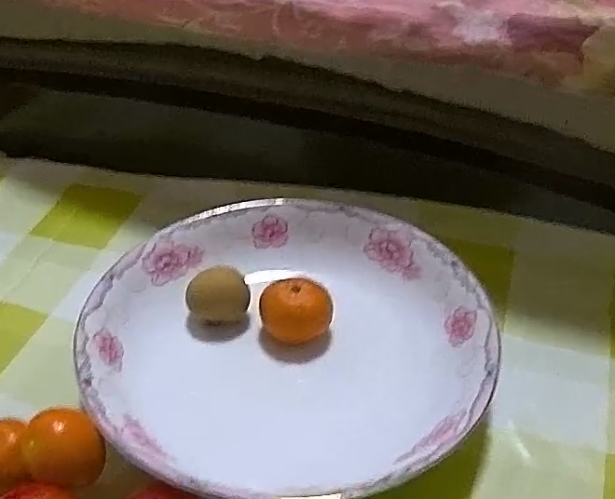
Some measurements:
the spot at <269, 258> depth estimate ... 14.2 inches
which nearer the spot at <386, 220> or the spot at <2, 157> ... the spot at <386, 220>
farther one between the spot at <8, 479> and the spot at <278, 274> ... the spot at <278, 274>
